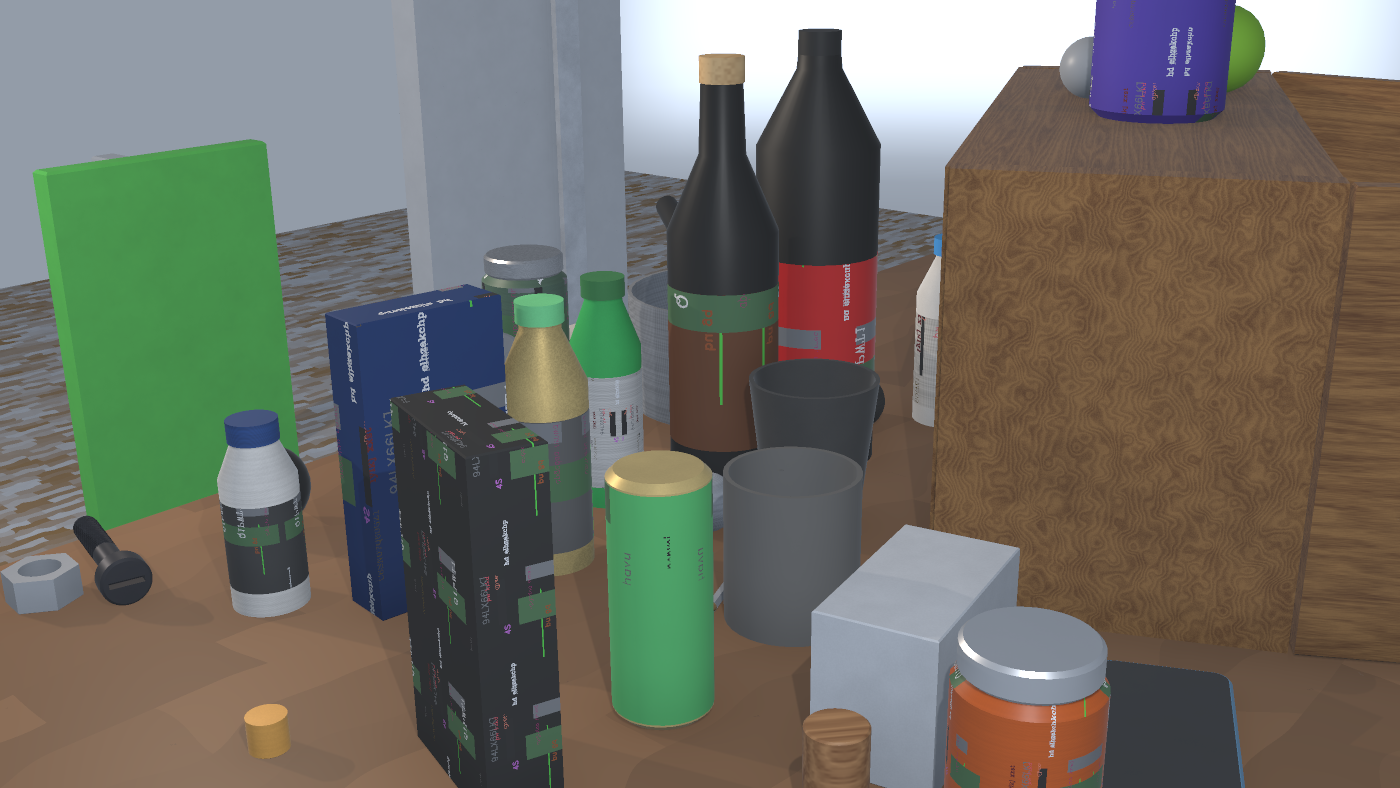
what is distance of the box at pixel (479, 589) to the camera
Answer in millimetres. Format: JSON

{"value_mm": 621}

what is distance of the surface at (600, 171) to the camera
Answer in millimetres. Format: JSON

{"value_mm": 3383}

what is distance of the cap at pixel (267, 731) to the camera
Answer in millimetres. Format: JSON

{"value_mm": 711}

what is distance of the bottle at pixel (720, 279) to the camera
Answer in millimetres. Format: JSON

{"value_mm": 956}

what is distance of the can at pixel (660, 588) to the camera
Answer in millimetres. Format: JSON

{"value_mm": 707}

what is distance of the surface at (468, 731) to the camera
Answer in millimetres. Format: JSON

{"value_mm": 660}

Tell me the depth offset from the surface at (461, 669) to the surface at (758, 420). Answer in millimetres. Format: JSON

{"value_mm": 279}

